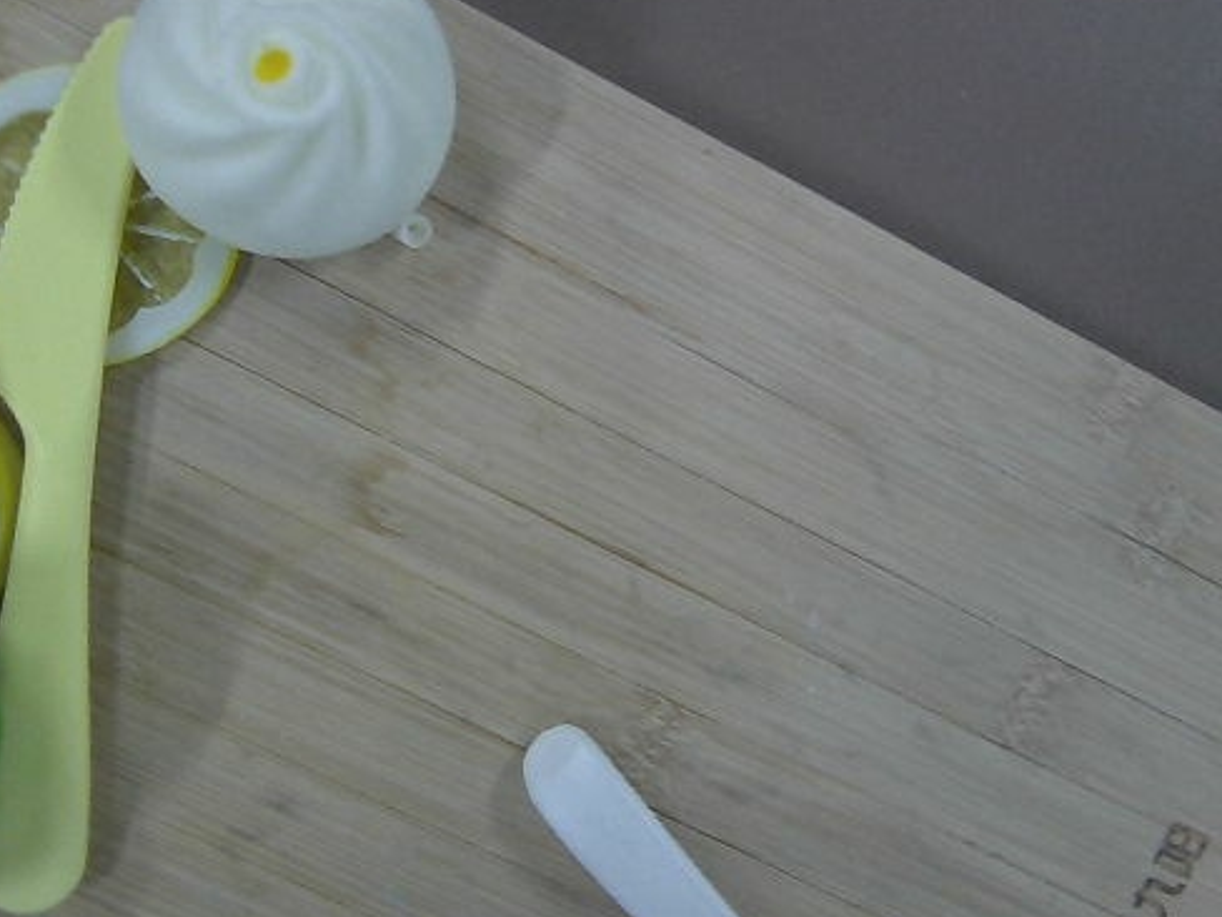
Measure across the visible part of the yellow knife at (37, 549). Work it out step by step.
Real span ≈ 15.8 cm
Endpoints: (13, 913), (69, 83)
Span in pixels = √((69 − 13)² + (913 − 83)²) = 832 px
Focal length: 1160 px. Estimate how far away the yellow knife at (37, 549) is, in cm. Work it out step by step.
Distance from the camera = focal length × real span ÷ span in pixels = 1160 × 15.8 ÷ 832 = 22.0 cm
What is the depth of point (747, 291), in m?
0.240
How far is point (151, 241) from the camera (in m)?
0.222
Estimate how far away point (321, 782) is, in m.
0.234
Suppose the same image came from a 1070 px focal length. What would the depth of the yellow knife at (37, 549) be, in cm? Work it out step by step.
Distance from the camera = focal length × real span ÷ span in pixels = 1070 × 15.8 ÷ 832 = 20.3 cm
